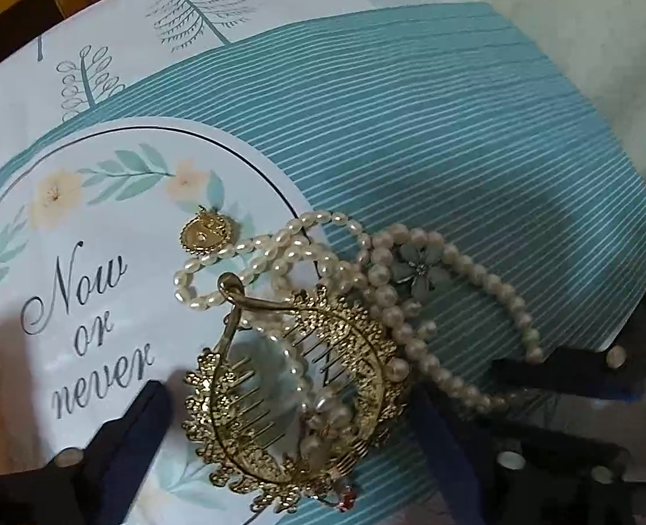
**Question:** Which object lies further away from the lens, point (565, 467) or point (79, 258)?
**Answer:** Point (79, 258)

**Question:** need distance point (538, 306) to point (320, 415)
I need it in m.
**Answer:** 0.10 metres

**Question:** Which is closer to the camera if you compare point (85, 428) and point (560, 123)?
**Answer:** Point (85, 428)

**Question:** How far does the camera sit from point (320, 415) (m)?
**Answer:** 0.11 metres

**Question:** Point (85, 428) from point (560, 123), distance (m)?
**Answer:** 0.29 metres

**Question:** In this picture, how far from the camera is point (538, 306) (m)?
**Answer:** 0.14 metres

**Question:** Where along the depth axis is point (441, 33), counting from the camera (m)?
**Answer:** 0.19 metres

